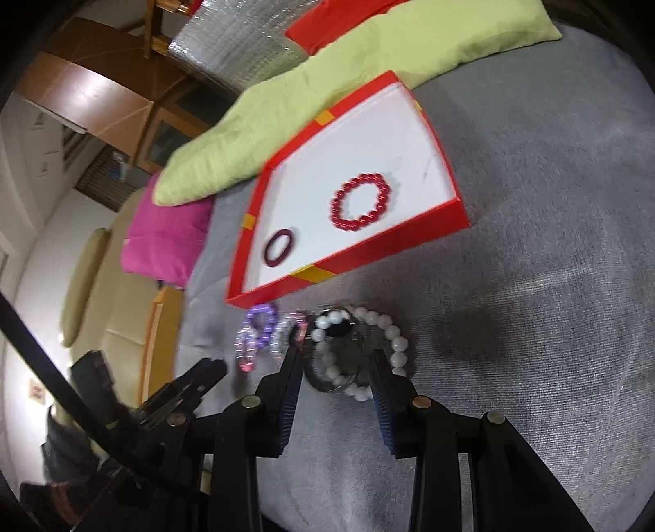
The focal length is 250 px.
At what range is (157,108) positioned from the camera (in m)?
0.586

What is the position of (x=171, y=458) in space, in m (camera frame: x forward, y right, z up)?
(0.048, -0.045, -0.048)

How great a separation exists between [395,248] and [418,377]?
8.7 centimetres

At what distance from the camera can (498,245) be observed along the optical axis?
12.5 centimetres

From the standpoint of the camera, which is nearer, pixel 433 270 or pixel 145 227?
pixel 433 270

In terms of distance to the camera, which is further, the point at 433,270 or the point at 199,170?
the point at 199,170

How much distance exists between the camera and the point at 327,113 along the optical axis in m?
0.306

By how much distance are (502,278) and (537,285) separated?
22mm

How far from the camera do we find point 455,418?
72 millimetres

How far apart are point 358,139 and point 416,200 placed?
142 millimetres

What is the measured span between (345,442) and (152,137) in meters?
1.202

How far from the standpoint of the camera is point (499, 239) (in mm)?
125

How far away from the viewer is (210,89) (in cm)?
71.0

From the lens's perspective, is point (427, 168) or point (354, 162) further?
point (354, 162)

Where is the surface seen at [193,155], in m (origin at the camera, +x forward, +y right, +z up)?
(0.437, -0.307, 0.294)

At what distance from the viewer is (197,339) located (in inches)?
15.28

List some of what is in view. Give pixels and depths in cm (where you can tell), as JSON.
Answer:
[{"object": "dark red bangle", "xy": [278, 247]}, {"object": "purple bead bracelet", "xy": [261, 321]}, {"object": "white bead bracelet", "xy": [368, 354]}, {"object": "metal bangle", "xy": [329, 383]}, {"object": "red box", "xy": [357, 262], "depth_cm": 18.8}, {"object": "red bead bracelet", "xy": [360, 201]}]

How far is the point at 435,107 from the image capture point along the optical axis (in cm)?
20.3
